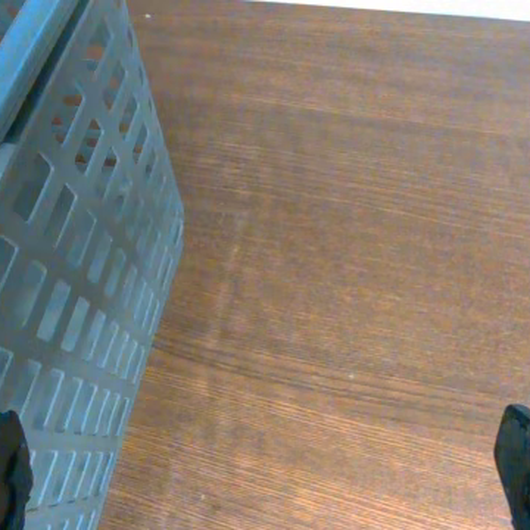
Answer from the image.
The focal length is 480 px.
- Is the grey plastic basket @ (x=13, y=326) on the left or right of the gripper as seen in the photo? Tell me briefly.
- Left, I think.
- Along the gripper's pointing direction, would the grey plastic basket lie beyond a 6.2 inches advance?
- No.
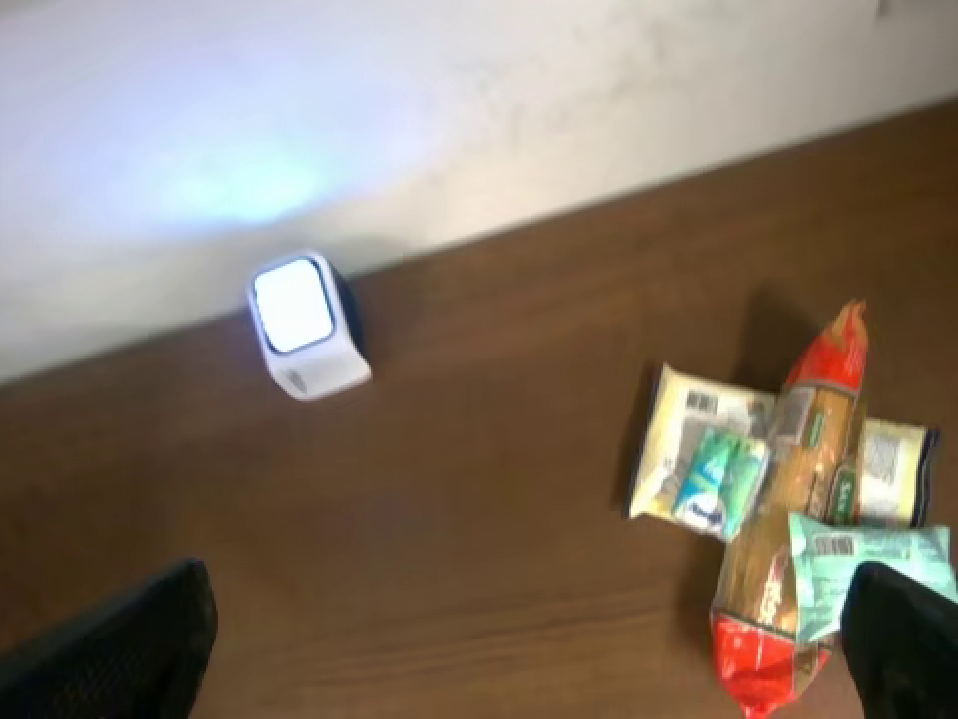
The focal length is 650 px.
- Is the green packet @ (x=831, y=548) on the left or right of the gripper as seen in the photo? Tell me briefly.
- Right, I think.
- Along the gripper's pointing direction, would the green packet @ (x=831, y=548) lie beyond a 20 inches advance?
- No.
